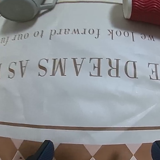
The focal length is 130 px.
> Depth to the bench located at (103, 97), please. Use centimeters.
I'd estimate 19.0 cm.
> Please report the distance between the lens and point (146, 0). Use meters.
That's 0.159 m.
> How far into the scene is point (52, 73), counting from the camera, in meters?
Close to 0.206 m.
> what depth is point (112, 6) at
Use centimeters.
Point (112, 6) sits about 23.0 cm away.
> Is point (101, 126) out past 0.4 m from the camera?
No
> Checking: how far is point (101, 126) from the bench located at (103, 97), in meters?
approx 0.042 m
